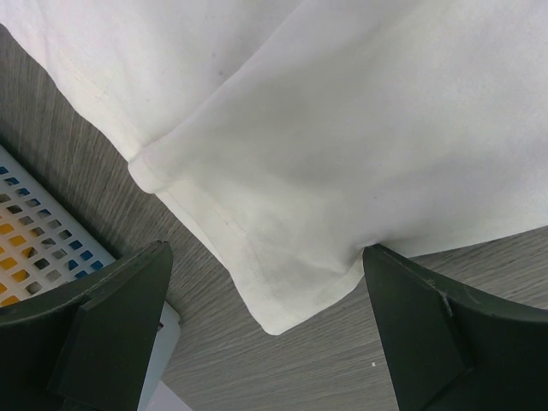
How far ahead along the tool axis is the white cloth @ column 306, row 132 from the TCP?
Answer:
2.6 cm.
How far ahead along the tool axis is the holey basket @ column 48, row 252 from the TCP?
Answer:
3.8 cm.
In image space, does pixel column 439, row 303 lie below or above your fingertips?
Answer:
Below.
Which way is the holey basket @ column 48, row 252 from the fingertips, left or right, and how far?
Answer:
Left: 14.7 cm.
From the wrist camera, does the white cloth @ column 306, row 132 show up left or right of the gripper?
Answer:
Right.
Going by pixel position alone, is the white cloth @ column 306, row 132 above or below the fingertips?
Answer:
Above.
